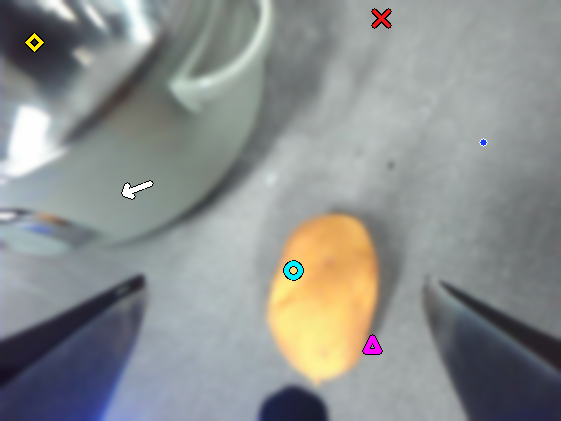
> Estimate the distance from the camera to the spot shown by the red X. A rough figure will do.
313 millimeters
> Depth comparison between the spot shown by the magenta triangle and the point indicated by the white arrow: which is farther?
the spot shown by the magenta triangle
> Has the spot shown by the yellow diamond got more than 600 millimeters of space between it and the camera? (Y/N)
N
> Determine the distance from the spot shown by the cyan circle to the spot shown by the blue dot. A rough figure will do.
162 millimeters
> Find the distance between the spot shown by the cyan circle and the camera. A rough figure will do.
219 millimeters
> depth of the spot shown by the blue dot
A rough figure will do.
271 millimeters
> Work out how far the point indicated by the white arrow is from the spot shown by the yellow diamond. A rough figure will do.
178 millimeters
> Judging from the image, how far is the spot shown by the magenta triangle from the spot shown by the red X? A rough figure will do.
245 millimeters
